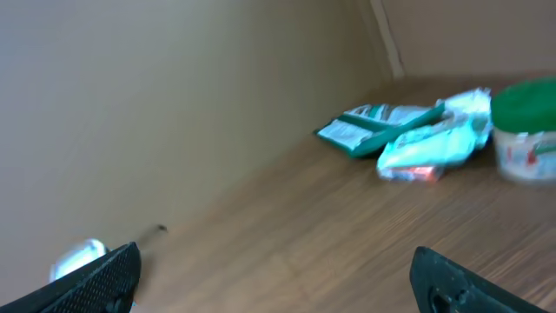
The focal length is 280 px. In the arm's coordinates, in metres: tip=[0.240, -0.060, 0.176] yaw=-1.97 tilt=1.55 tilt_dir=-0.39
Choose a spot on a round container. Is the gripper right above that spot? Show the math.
Round container: at (524, 104)
Where the gripper would land: below the image
Error right in the image ≈ 0.215 m
Error up in the image ≈ 0.195 m
Image right, in the arm's axes = (cos(yaw), sin(yaw)) = (cos(-1.97), sin(-1.97)) = (-0.389, -0.921)
Image up, in the arm's axes = (-sin(yaw), cos(yaw)) = (0.921, -0.389)
Move = error right × image right + error up × image up = 0.215 × (-0.389, -0.921) + 0.195 × (0.921, -0.389) = (0.096, -0.274) m
Goal = tip + move = (0.240, -0.060) + (0.096, -0.274) = (0.336, -0.334) m
Distance to move = √(0.096² + (-0.274)²) = 0.290 m
Lined up (within 0.02 m)? 0.290 ≥ 0.02, so no
